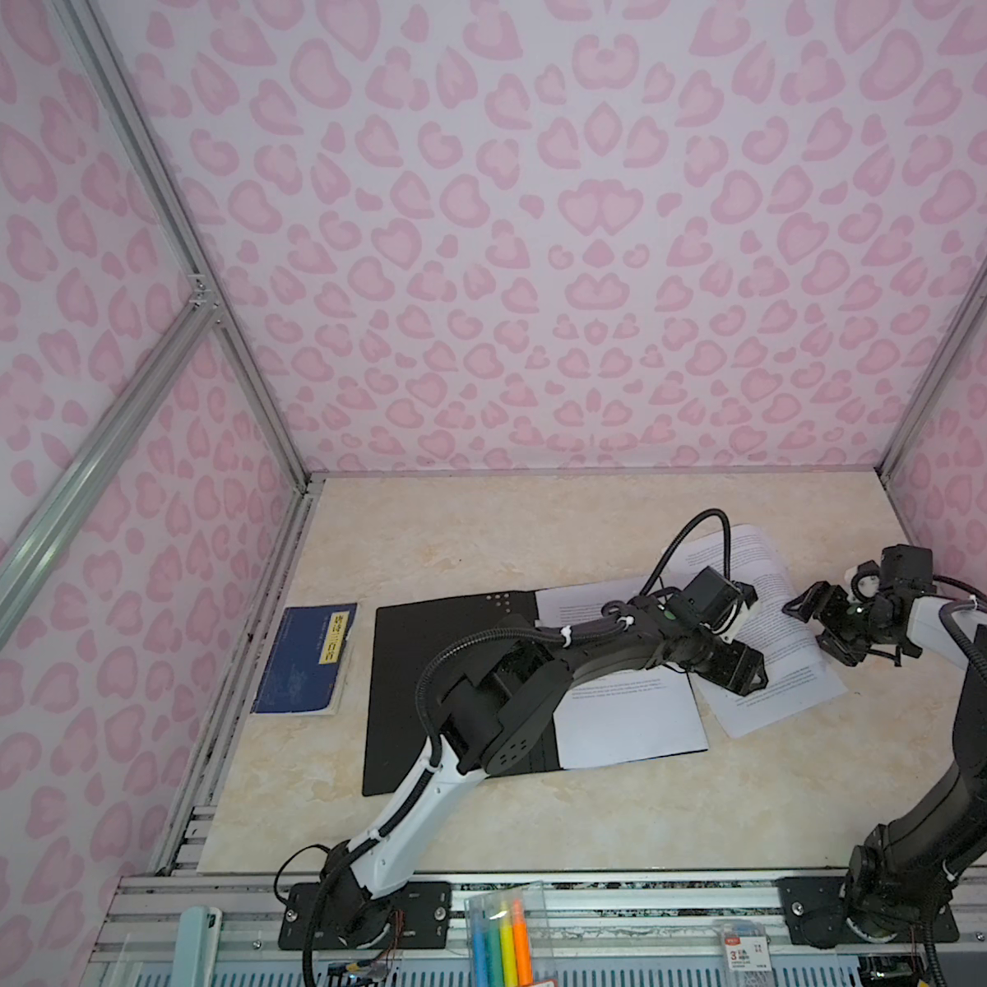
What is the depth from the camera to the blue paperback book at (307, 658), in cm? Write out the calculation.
Edges: (289, 711), (325, 605)
Actual size ≈ 17.6 cm
Size in the image = √((325 - 289)² + (711 - 605)²) = 112 px
Focal length ≈ 620 px
Distance = focal length × actual size / size in the image = 620 × 17.6 / 112 = 97.4 cm
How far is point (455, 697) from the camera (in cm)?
59.0
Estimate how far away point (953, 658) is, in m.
0.61
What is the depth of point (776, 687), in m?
0.93
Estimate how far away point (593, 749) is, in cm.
86.6
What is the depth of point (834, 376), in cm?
110.3
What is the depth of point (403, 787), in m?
0.62
